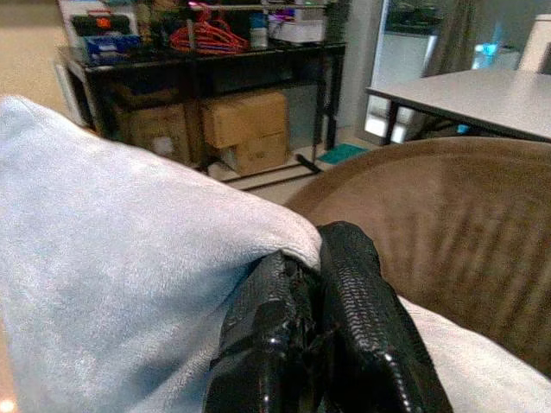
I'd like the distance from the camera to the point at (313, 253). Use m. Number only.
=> 0.078
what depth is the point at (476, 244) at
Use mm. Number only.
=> 611
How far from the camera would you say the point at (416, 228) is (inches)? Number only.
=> 25.6
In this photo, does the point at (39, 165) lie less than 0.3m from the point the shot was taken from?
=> yes
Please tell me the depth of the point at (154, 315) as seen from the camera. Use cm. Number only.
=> 8.9
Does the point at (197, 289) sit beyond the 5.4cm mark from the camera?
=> yes
